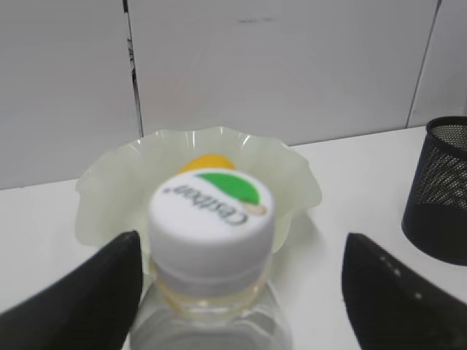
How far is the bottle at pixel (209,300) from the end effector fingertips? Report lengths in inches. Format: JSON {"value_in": 1.6}
